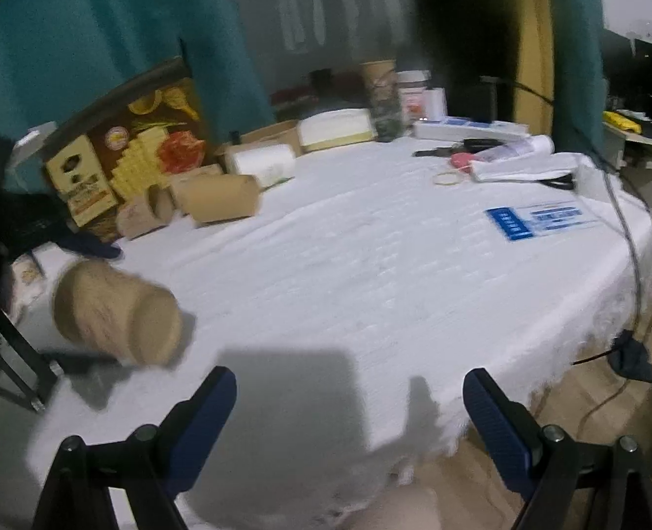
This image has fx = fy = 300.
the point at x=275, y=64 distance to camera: 758 mm
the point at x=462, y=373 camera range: 158 mm
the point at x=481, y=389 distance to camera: 88 mm
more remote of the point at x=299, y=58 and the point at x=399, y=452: the point at x=299, y=58
